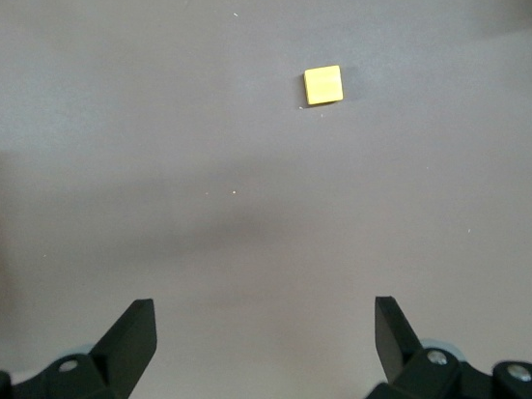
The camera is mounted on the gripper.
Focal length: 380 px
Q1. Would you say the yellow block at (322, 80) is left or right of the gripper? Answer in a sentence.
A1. In the photo, the yellow block at (322, 80) is found to the right of the gripper.

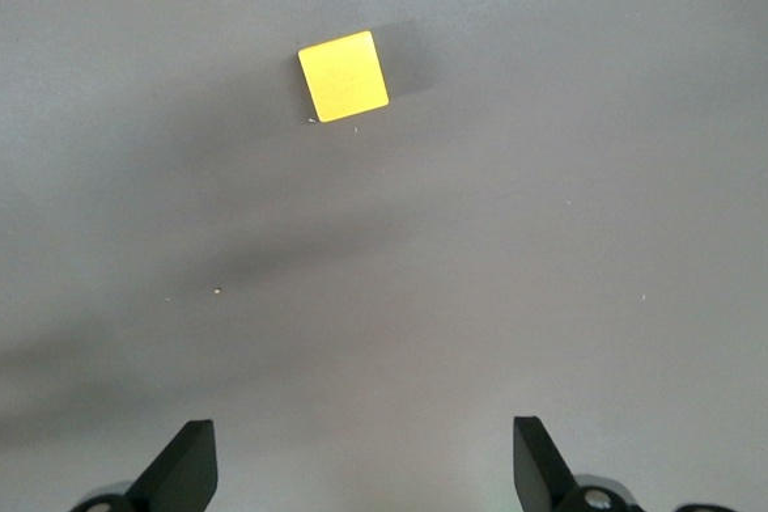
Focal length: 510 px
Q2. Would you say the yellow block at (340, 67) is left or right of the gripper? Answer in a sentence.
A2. In the photo, the yellow block at (340, 67) is found to the left of the gripper.

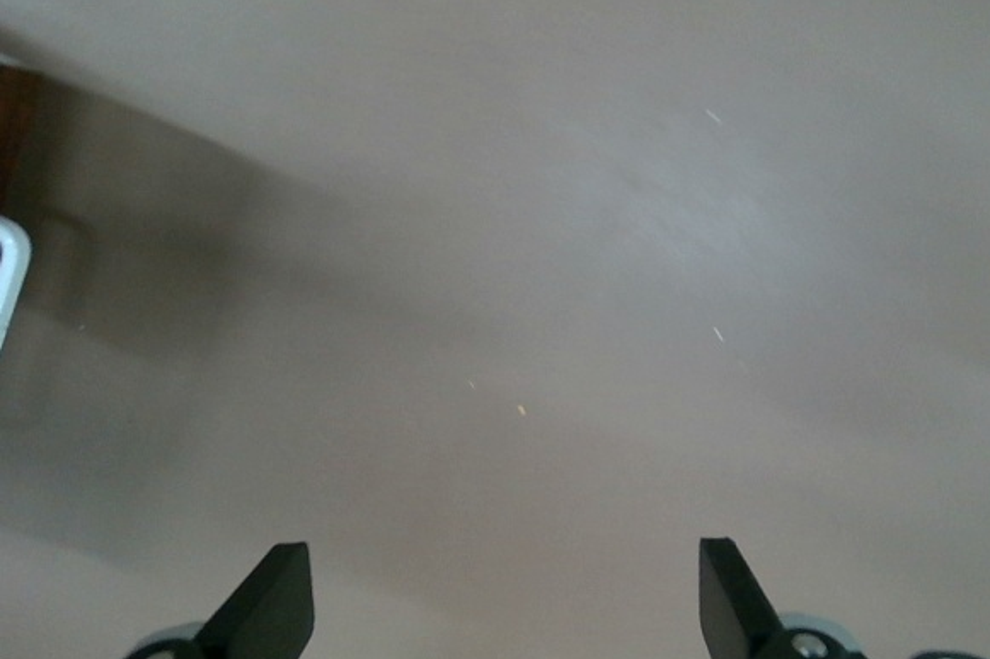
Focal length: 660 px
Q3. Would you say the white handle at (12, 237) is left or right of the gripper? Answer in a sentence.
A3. In the photo, the white handle at (12, 237) is found to the left of the gripper.

